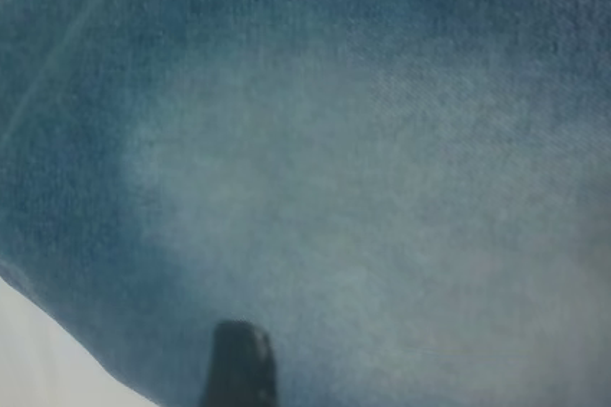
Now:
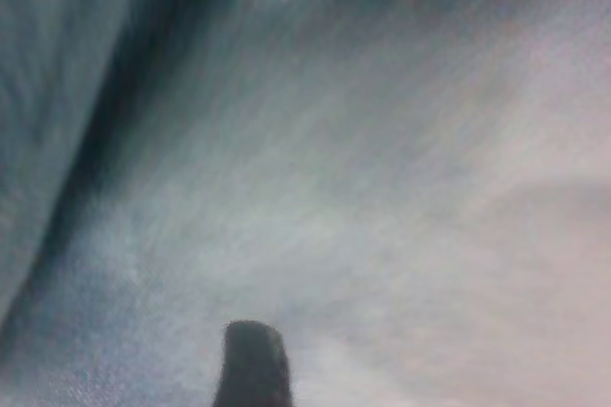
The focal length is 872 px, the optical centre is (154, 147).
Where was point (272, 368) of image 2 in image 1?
on the gripper
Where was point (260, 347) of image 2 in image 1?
on the gripper
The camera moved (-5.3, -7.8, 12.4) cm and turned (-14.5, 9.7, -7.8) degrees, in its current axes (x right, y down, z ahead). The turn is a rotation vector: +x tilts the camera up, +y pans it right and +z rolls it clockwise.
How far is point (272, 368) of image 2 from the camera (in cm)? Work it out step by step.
In image 1: it moves with the camera, so can't triangulate
Depth: about 10.9 cm
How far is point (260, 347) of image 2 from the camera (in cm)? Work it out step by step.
In image 1: it moves with the camera, so can't triangulate
Depth: about 11.6 cm
